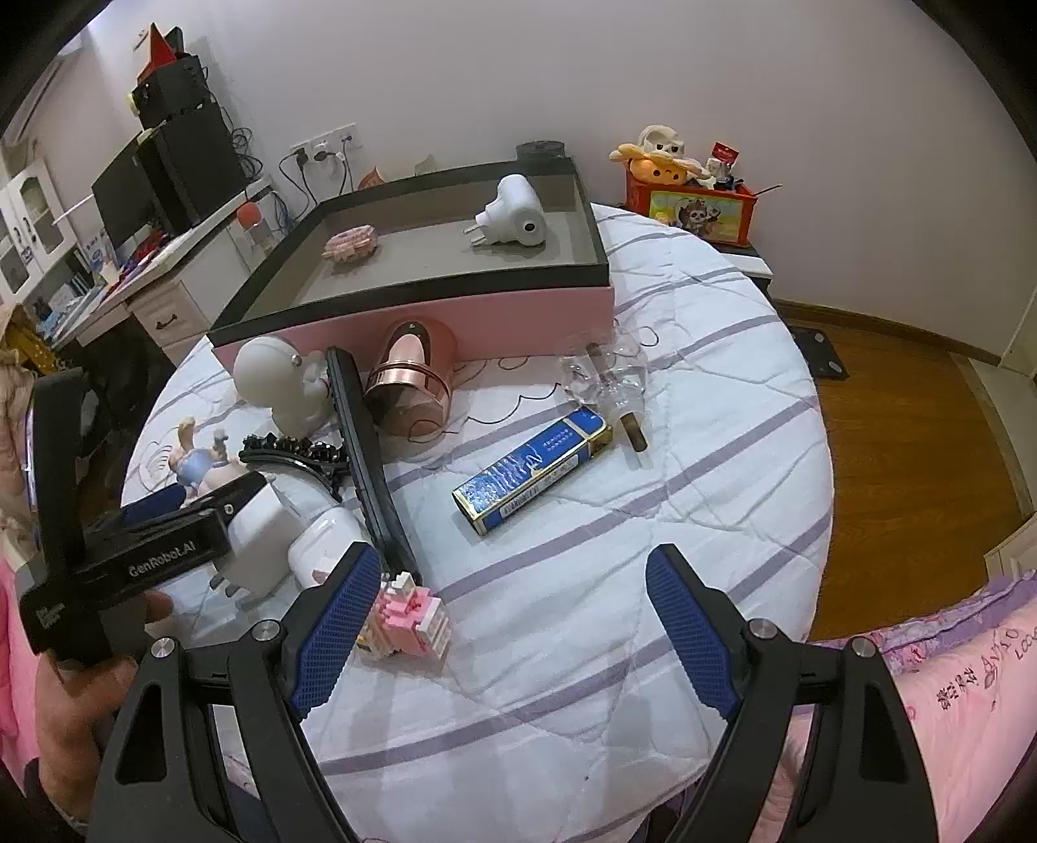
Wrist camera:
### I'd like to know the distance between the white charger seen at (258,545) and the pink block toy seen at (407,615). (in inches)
3.6 inches.

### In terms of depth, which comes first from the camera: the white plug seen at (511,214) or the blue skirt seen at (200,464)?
The blue skirt.

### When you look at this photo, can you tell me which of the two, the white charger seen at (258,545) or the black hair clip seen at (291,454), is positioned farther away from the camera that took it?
The black hair clip.

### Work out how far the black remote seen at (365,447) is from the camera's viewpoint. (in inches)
6.7 inches.

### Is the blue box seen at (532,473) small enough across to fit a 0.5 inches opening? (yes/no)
No.

